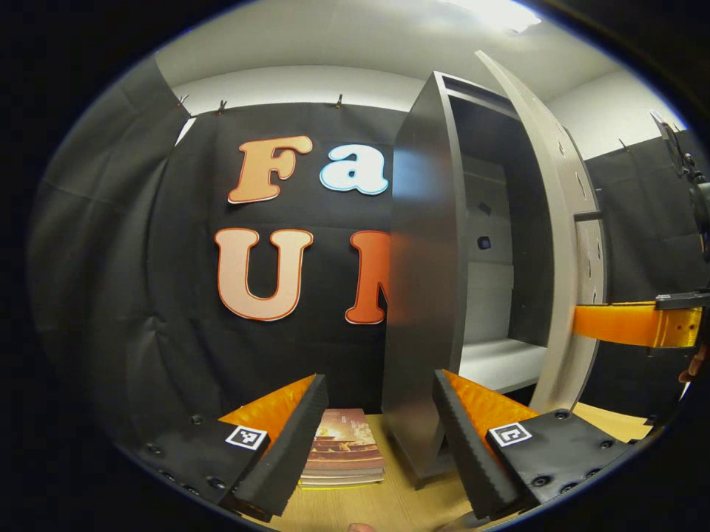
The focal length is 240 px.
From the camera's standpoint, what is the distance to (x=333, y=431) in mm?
414

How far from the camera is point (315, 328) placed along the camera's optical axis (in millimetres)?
667

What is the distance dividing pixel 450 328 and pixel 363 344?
1.526ft

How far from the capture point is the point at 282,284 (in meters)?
0.676

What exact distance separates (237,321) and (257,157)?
25.03 inches

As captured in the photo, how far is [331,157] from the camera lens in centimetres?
74.4

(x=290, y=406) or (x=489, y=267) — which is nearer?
(x=290, y=406)

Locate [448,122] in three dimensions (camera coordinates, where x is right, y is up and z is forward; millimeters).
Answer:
(129, 240, 264)

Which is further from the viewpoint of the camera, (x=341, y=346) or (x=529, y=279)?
(x=341, y=346)

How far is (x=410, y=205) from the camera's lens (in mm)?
434

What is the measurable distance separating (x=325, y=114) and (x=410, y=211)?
27.52 inches

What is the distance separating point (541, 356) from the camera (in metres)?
0.357

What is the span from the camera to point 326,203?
0.717 meters

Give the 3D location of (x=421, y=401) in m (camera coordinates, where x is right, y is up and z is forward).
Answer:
(0.097, -0.236, 0.295)

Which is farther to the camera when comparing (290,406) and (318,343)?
(318,343)

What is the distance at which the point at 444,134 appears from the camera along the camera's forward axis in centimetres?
27.4

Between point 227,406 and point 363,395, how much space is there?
54.6 centimetres

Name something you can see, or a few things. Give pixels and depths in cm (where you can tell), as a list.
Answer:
- wooden table (378,506)
- cabinet (422,281): 35.0 cm
- pale shelf (500,363): 36.2 cm
